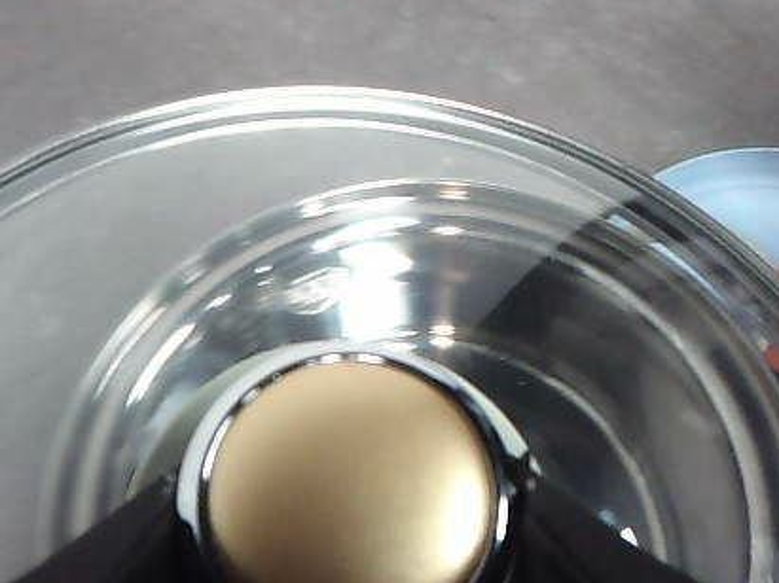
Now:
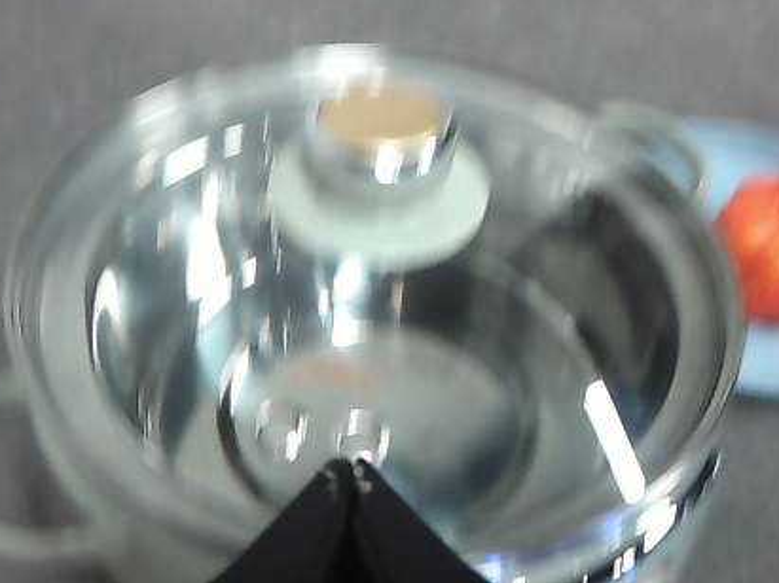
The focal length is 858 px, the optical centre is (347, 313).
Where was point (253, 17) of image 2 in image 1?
[261, 25]
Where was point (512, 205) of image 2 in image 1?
hidden
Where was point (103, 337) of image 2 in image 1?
hidden
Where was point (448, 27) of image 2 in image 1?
[473, 25]
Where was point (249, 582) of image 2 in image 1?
on the gripper
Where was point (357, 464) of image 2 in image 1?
on the gripper
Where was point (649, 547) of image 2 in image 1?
out of view
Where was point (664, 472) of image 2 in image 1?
out of view
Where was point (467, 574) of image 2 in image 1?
on the gripper
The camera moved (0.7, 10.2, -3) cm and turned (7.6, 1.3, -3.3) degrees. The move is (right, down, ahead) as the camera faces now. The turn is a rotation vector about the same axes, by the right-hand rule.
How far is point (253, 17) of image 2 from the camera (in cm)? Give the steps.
In image 1: (261, 25)
Lens distortion: small
Corrected for the turn = (261, 25) rotated by (-7.6, -1.3, 3.3) degrees = (258, 142)
Disparity in y = 142 − 17 = 125 px
Pixels from centre = 142 − 313 = -171 px
Depth = (focal length × move down − pixels from centre × move ahead) ÷ disparity = (858 × 10.2 − (-171) × (-3)) ÷ 125 = (8751.6 − 513) ÷ 125 = 8238.6 ÷ 125 = 65.9 cm
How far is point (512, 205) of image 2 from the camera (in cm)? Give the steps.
In image 1: hidden, so can't triangulate
Estimated depth ≈ 37.6 cm
